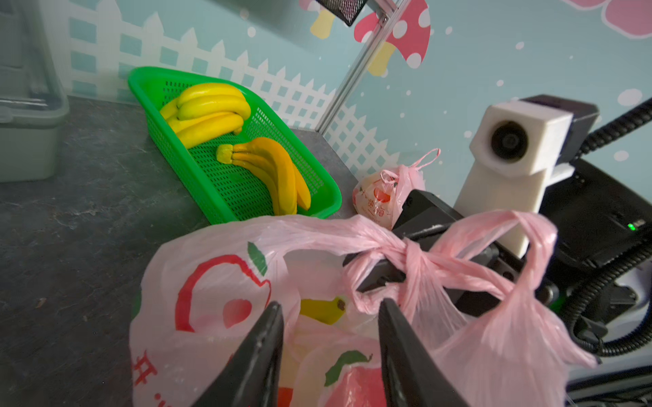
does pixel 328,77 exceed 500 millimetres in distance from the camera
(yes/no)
Yes

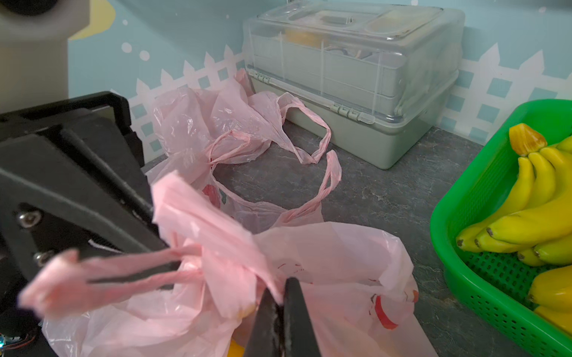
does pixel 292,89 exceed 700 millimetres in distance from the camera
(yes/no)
No

